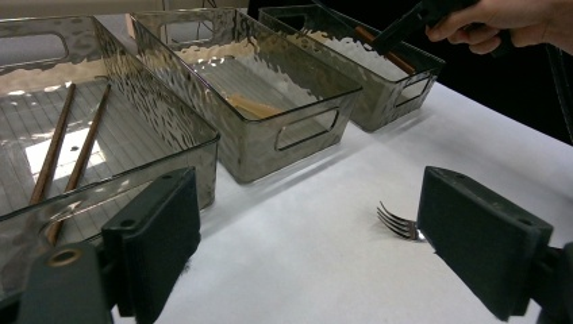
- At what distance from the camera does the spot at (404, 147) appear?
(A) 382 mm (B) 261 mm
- (A)
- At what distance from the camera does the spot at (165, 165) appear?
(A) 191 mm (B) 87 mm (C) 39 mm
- (A)
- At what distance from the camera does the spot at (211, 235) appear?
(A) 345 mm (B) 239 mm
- (B)
